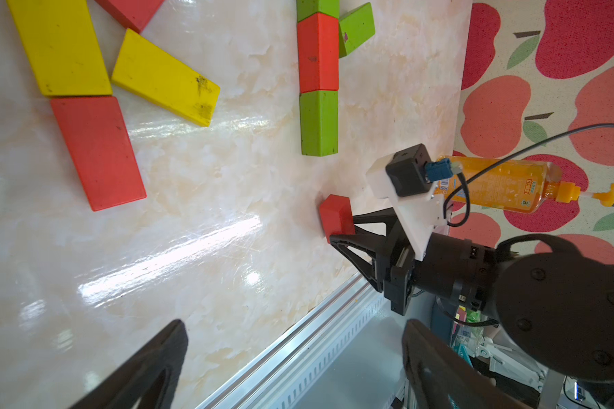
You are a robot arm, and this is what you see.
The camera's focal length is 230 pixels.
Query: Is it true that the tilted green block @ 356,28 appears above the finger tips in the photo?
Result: yes
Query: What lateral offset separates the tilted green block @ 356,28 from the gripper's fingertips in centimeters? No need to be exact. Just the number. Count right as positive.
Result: 6
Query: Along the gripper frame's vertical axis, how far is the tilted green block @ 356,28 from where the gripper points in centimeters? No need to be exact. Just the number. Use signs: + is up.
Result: 13
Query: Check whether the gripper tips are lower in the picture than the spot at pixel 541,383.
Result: no
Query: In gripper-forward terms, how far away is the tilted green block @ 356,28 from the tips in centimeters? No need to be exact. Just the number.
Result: 23
